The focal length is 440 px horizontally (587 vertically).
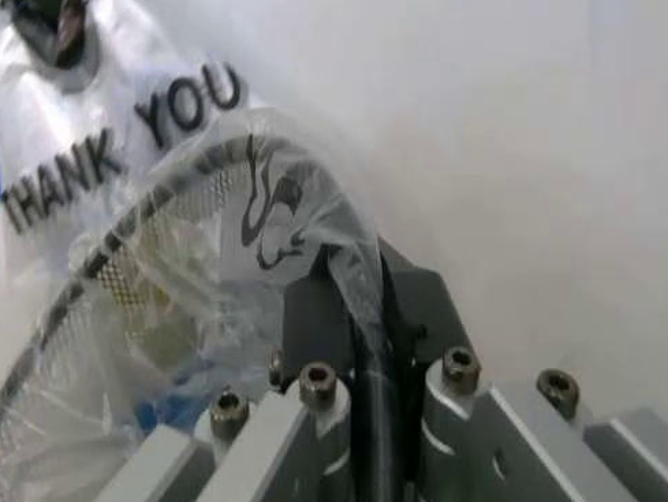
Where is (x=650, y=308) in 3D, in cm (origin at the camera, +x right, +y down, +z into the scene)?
(29.9, 4.1, 43.7)

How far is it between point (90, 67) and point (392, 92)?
234mm

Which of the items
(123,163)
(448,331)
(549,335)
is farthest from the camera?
(549,335)

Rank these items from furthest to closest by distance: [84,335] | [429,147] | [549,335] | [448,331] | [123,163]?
[549,335] > [429,147] > [123,163] > [84,335] > [448,331]

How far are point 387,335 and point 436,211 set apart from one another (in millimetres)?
302

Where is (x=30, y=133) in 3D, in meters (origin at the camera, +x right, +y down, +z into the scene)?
(-0.242, -0.070, 0.338)

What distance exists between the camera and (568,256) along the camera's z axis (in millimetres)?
418

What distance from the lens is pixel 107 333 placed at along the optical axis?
0.190 m

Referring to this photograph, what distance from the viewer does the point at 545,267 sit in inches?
16.52

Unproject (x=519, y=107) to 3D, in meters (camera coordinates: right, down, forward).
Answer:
(0.152, -0.089, 0.378)

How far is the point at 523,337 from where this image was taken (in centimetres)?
43.9

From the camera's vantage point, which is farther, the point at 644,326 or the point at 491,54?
the point at 644,326

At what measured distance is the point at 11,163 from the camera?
1.144ft

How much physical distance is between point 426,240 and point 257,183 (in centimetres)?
28.3

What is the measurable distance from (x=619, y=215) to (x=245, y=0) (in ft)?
1.150

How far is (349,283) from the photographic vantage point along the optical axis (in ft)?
0.379

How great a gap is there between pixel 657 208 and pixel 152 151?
431mm

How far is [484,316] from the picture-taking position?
431 millimetres

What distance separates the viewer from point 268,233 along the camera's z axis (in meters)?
0.143

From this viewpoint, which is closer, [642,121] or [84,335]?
[84,335]

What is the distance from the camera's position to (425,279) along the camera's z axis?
0.117 m

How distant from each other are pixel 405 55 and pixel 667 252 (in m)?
0.280
